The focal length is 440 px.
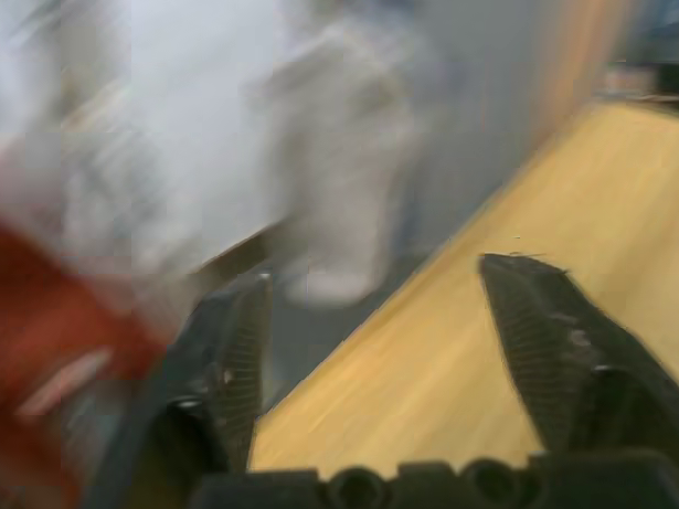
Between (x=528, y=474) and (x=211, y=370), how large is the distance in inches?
1.83

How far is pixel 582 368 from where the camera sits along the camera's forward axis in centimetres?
6.6

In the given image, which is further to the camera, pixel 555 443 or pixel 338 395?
pixel 338 395

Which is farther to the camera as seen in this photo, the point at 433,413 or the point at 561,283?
the point at 433,413

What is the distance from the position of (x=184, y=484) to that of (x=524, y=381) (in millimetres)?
64

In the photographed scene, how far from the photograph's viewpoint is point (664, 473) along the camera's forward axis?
0.050 m

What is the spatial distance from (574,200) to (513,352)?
33.1cm

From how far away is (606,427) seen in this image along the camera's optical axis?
66mm

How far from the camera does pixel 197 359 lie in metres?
0.068

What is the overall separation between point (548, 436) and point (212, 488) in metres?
0.057

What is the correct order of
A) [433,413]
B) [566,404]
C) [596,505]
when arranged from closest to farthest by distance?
[596,505], [566,404], [433,413]

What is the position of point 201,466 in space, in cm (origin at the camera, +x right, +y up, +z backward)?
(-2.3, -3.5, -7.0)

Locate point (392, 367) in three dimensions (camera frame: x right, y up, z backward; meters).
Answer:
(0.034, -0.073, -0.278)

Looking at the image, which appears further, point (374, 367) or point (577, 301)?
point (374, 367)

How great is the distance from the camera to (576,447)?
0.069 meters

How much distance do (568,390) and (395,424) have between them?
0.654ft

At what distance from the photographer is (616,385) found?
64 millimetres

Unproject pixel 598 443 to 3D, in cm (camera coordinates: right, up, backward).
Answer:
(4.2, -3.0, -6.8)

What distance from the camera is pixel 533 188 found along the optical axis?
381mm

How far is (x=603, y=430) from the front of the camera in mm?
67

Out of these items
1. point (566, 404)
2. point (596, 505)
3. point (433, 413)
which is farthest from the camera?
point (433, 413)

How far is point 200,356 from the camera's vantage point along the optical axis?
0.069 metres
